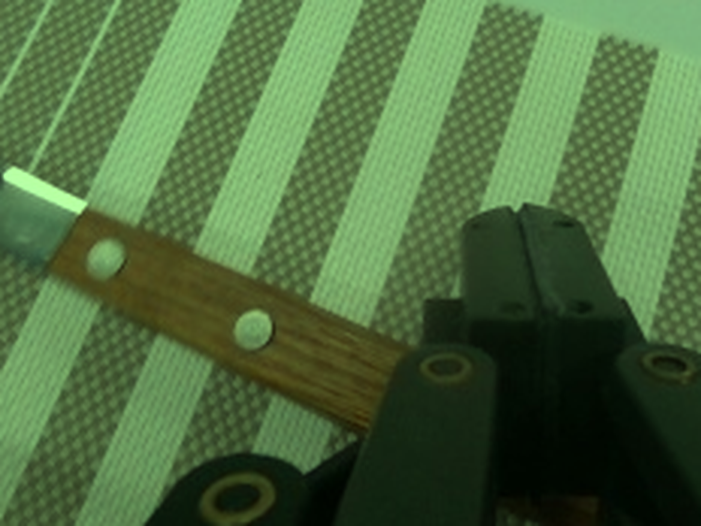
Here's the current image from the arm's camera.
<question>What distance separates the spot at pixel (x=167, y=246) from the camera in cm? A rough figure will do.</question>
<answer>11</answer>
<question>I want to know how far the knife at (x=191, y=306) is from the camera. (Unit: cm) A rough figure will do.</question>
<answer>11</answer>
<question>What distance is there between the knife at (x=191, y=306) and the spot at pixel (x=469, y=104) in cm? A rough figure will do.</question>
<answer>6</answer>
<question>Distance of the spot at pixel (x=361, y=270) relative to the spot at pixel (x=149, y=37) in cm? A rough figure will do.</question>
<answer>6</answer>
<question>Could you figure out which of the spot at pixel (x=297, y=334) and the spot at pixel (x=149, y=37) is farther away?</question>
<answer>spot at pixel (x=149, y=37)</answer>
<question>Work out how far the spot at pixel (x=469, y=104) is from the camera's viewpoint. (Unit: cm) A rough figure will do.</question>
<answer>12</answer>
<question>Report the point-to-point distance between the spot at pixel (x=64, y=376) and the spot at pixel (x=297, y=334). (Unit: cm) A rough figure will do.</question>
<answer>4</answer>
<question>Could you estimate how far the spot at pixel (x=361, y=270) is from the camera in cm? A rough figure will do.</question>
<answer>11</answer>
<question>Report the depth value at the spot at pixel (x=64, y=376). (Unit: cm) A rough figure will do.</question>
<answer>12</answer>
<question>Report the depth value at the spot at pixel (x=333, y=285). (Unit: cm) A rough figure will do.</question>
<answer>11</answer>
